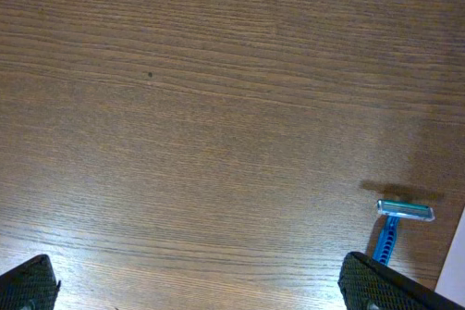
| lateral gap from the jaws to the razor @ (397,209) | right by 15.9 cm |
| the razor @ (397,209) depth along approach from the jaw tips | 12.9 cm |
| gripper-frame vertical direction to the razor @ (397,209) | down |
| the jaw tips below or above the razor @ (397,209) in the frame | below |
